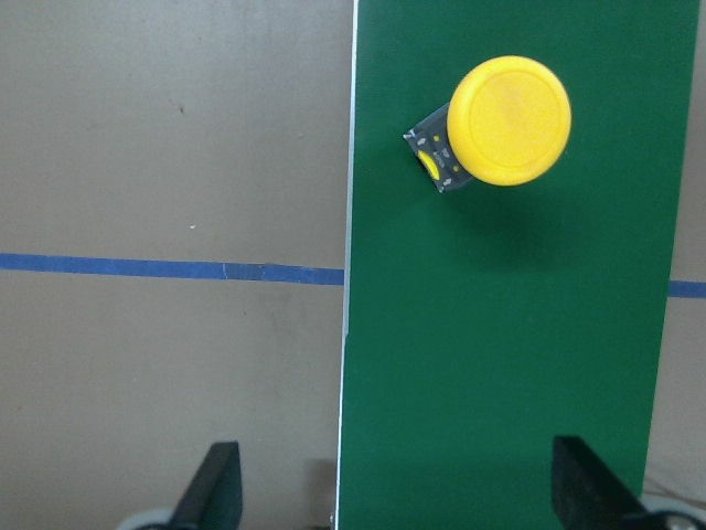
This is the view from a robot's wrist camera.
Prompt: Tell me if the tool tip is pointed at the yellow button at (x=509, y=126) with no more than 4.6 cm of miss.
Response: nope

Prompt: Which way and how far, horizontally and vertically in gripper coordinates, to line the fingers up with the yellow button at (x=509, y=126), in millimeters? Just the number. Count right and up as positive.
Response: (36, 100)

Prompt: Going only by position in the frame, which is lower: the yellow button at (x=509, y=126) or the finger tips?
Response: the finger tips

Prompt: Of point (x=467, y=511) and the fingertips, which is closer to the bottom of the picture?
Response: point (x=467, y=511)

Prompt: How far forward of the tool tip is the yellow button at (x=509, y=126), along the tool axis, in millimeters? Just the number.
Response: 11

